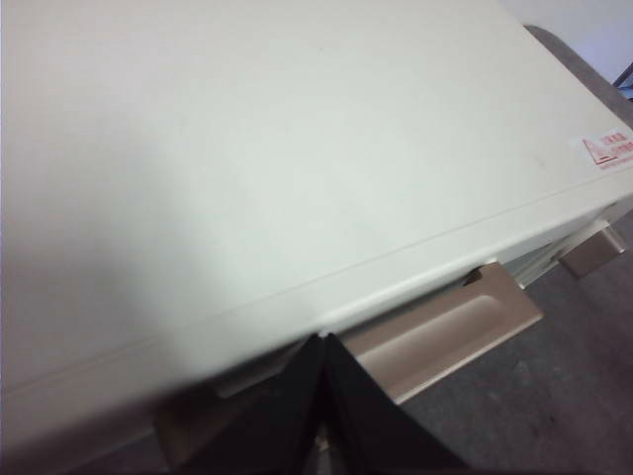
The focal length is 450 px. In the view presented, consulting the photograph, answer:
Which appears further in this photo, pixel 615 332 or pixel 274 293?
pixel 615 332

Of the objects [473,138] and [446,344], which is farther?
[473,138]

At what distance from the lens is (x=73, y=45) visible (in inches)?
6.02

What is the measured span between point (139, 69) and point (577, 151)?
18.6cm

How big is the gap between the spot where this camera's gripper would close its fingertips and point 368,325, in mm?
30

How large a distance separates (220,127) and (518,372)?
13.79 inches

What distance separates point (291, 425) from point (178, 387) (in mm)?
40

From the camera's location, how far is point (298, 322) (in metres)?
0.12

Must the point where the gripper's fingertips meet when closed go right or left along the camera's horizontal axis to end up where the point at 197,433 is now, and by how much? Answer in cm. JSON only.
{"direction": "left", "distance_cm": 3.2}

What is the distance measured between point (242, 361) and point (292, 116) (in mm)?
90

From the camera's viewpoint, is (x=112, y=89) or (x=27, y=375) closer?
(x=27, y=375)

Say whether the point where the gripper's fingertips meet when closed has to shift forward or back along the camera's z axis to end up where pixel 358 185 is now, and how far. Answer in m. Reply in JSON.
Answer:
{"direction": "forward", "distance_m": 0.029}

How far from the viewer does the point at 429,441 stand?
0.07 m

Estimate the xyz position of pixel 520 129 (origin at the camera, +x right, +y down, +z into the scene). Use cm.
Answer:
(8.8, -4.9, 20.1)

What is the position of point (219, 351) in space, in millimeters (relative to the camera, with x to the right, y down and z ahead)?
(-26, 28, 112)

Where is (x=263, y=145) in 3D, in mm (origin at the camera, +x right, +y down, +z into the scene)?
(-20, -31, 151)

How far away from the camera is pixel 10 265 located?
0.362 feet

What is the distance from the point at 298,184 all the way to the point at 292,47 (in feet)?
0.24

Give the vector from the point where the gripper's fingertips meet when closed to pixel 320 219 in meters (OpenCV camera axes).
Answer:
(-0.002, -0.036, 0.017)

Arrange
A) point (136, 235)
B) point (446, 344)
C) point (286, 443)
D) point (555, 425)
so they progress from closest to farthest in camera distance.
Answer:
1. point (286, 443)
2. point (136, 235)
3. point (446, 344)
4. point (555, 425)

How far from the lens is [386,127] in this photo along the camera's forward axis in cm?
17.3

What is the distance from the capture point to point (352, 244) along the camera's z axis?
138mm

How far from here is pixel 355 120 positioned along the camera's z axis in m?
0.17

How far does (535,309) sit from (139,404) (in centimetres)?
13.5

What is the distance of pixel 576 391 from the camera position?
1.308 feet

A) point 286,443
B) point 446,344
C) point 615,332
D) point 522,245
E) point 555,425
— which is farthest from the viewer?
point 615,332

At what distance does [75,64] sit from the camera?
0.486 feet
